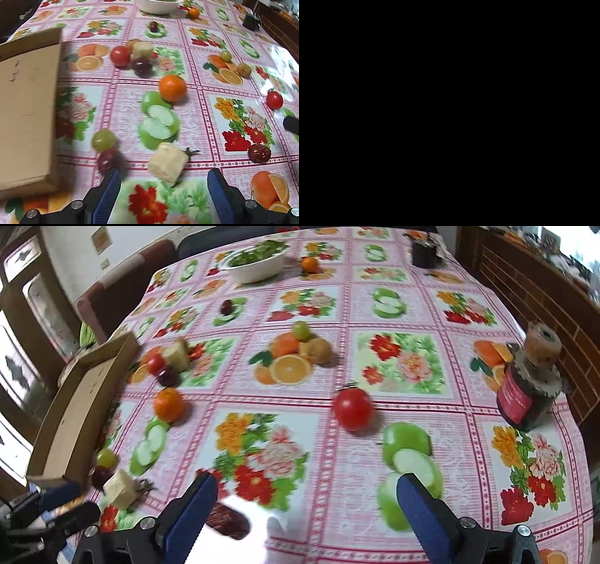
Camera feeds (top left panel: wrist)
Input: Before I do anything, I need to know how wide the orange @ (173, 87) is. Reply in plain English.
Output: It measures about 3.5 cm.
Input: Let me know whether the pale yellow fruit cube @ (167, 162) exceeds 1 cm in width. Write 1 for yes and 0 for no.
Output: 1
Input: How far from the camera would you say the pale yellow fruit cube @ (167, 162) is? Reply in plain English.
Output: About 14.0 cm.
